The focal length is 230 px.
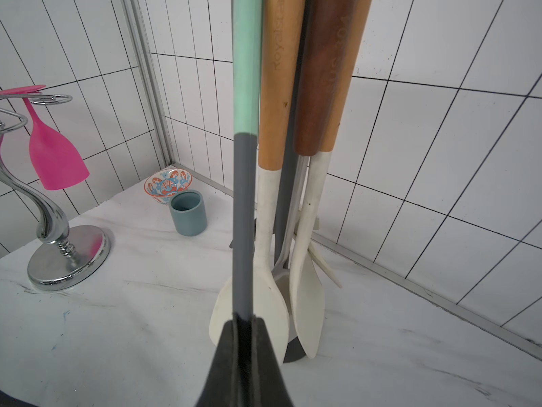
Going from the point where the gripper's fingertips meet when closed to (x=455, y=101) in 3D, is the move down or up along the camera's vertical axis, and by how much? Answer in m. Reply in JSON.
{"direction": "up", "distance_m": 0.168}

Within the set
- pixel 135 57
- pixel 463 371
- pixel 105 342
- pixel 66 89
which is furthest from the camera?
pixel 135 57

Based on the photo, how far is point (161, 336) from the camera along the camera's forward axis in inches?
13.48

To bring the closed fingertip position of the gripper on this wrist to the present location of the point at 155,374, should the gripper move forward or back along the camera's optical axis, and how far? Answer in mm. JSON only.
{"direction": "forward", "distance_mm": 212}

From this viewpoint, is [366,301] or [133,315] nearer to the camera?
[133,315]

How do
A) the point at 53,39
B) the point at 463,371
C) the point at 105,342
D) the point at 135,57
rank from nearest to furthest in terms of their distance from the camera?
the point at 105,342
the point at 463,371
the point at 53,39
the point at 135,57

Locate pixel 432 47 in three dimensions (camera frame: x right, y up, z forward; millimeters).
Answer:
(190, 173, 299)

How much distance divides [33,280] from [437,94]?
0.711 meters

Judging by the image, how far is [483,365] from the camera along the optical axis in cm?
36.0

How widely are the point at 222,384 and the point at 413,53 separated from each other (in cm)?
38.3

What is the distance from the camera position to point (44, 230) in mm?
371

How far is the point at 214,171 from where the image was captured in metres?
0.658

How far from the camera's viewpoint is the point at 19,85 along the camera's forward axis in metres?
0.401

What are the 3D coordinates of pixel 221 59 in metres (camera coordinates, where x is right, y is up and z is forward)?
(-0.107, 0.282, 0.469)

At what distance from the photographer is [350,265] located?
18.51 inches

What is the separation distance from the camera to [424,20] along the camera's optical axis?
0.291 meters

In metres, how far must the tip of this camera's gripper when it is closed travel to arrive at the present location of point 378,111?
0.362

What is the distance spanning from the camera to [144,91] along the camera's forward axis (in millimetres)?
622

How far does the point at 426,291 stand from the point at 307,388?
28.0 cm

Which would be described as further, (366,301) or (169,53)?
(169,53)

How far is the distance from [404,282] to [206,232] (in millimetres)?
409

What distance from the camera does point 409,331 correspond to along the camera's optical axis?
15.14 inches

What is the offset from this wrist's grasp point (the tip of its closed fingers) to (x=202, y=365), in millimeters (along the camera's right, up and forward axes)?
(-90, -169, 227)

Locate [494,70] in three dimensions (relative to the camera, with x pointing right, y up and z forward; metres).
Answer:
(0.241, 0.136, 0.282)

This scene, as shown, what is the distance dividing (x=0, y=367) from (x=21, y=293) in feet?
0.418

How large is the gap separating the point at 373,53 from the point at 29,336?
660mm

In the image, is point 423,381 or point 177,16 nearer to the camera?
point 423,381
